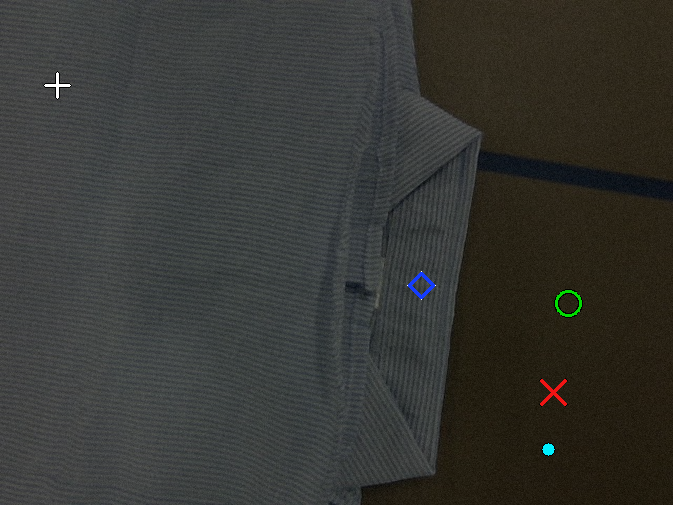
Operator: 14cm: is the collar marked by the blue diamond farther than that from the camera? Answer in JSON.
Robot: {"value": true}
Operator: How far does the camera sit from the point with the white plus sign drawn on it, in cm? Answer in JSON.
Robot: {"value_cm": 23.9}
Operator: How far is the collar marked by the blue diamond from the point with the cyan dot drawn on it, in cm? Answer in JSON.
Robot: {"value_cm": 9.9}
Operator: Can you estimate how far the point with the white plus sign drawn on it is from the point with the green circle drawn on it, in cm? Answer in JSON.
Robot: {"value_cm": 27.2}
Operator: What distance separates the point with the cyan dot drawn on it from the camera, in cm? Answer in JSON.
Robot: {"value_cm": 23.1}
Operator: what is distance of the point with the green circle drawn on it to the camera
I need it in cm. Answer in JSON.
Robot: {"value_cm": 23.6}
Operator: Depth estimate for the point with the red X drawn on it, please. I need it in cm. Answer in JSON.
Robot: {"value_cm": 23.3}
